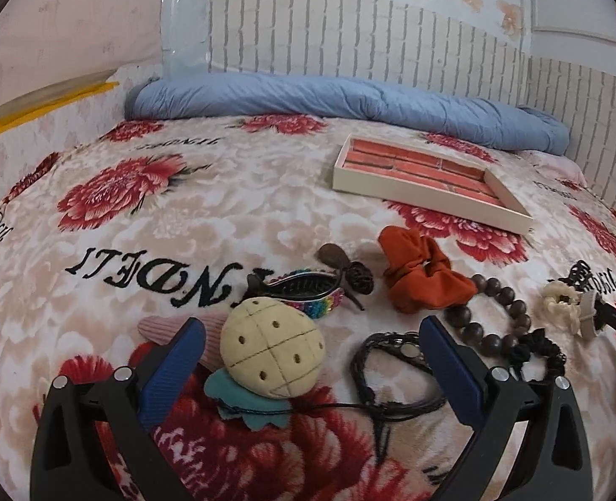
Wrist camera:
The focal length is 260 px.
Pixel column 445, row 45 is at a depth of 89 cm.
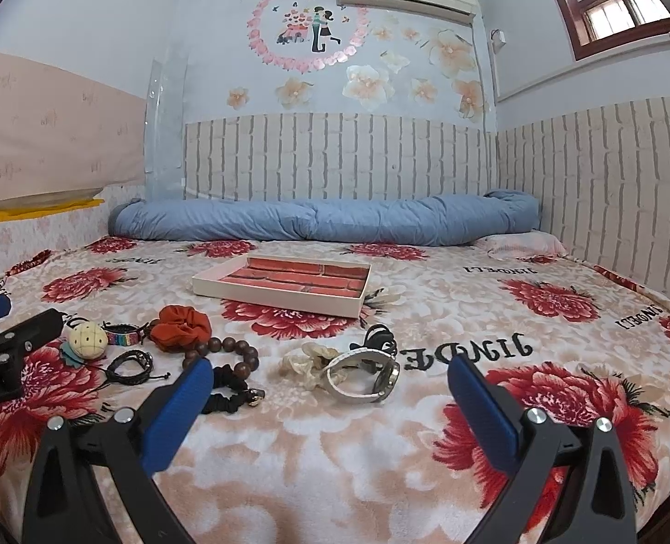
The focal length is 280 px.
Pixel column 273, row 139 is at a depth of 138 cm.
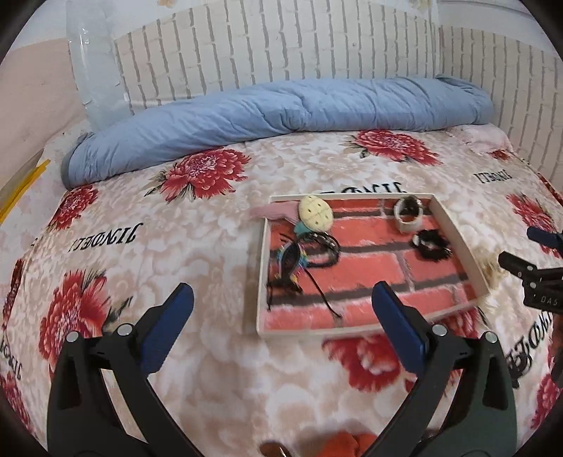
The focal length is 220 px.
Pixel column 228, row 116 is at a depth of 60 cm.
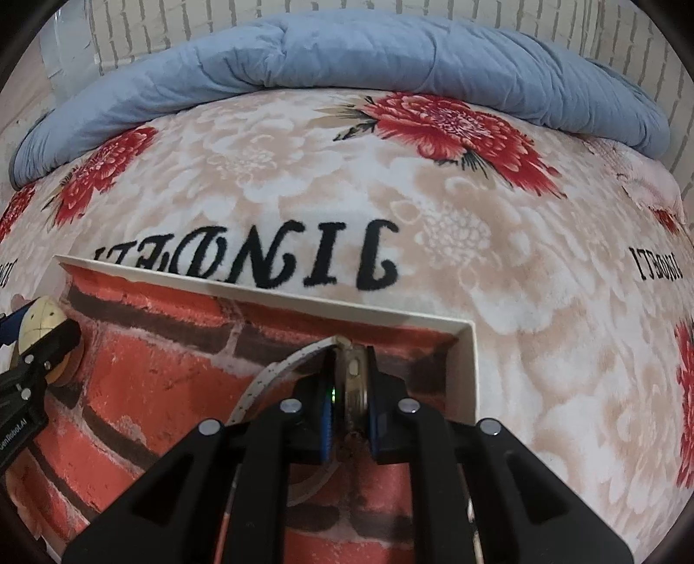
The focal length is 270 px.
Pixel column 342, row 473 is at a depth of 10 cm.
